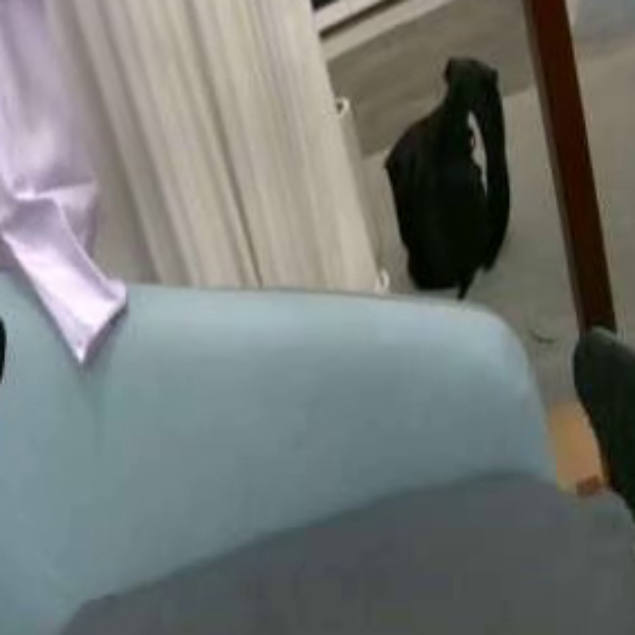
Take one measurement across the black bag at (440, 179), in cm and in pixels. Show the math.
Actual size ≈ 29.3 cm
Edge pixels: (392, 183), (506, 174)
Size in the image = √((506 - 392)² + (183 - 174)²) = 114 px
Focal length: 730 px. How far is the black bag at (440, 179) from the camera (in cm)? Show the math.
Depth = focal length × actual size / size in the image = 730 × 29.3 / 114 = 187.6 cm
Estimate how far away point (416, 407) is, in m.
0.67
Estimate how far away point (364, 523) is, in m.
0.71
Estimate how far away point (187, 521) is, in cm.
78.0
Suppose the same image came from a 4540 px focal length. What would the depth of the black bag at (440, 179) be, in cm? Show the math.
Depth = focal length × actual size / size in the image = 4540 × 29.3 / 114 = 1166.9 cm
